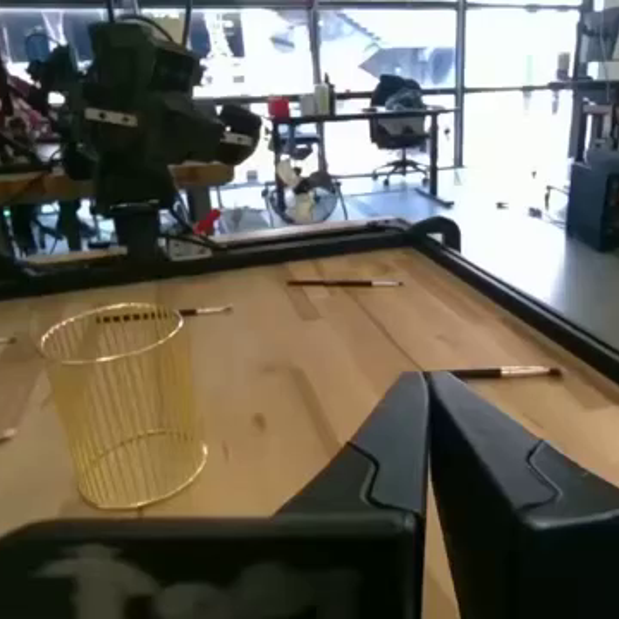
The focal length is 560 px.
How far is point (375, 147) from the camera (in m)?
4.352
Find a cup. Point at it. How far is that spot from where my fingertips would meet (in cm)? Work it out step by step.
Where the fingertips would meet: at (436, 399), depth ~ 10.9 cm
Cup: at (128, 392), depth ~ 31.0 cm
Forward = object depth - fingertip depth = 31.0 - 10.9 = 20.1 cm
Right of the fingertips ~ -15.2 cm
Down from the fingertips ~ 3.1 cm
Total distance = sqrt(forward**2 + right**2 + down**2) = sqrt(20.1**2 + (-15.2)**2 + 3.1**2) = 25.4 cm
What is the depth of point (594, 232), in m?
3.437
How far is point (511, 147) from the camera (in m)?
4.727
